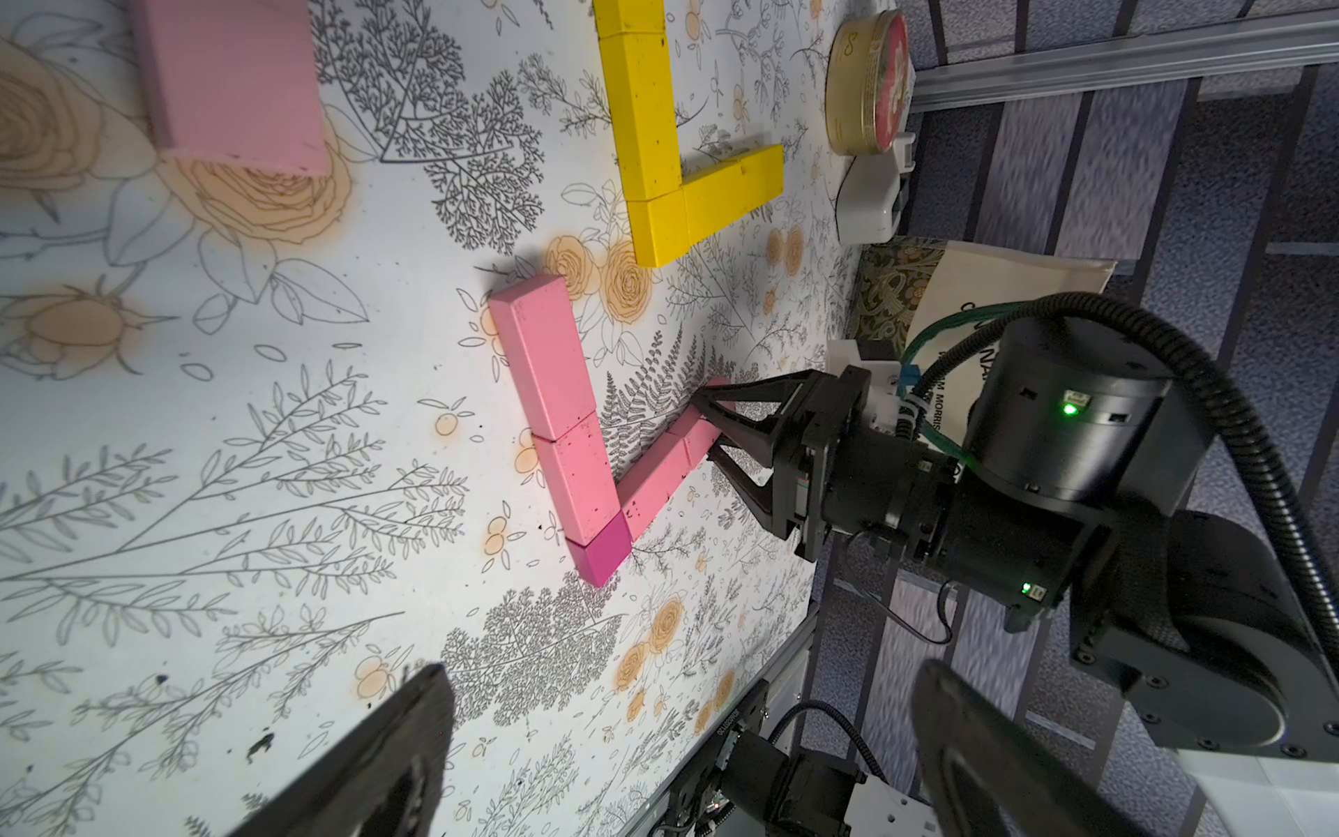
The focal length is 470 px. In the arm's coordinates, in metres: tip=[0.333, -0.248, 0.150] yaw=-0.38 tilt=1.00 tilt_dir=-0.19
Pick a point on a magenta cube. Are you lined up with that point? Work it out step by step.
Magenta cube: at (602, 555)
Spot straight below the gripper: (368, 508)
Gap right in the picture ≈ 0.097 m
Gap up in the picture ≈ -0.064 m
Picture right, in the arm's axes = (cos(yaw), sin(yaw)) = (cos(-0.38), sin(-0.38)) = (0.929, -0.371)
Picture up, in the arm's axes = (-sin(yaw), cos(yaw)) = (0.371, 0.929)
Move = gap right * picture right + gap up * picture up = 0.097 * (0.929, -0.371) + (-0.064) * (0.371, 0.929) = (0.066, -0.095) m
Goal = tip + move = (0.333, -0.248) + (0.066, -0.095) = (0.399, -0.343) m
Distance to move = sqrt(0.066^2 + (-0.095)^2) = 0.116 m
Lined up (within 0.02 m)? 0.116 >= 0.02, so no
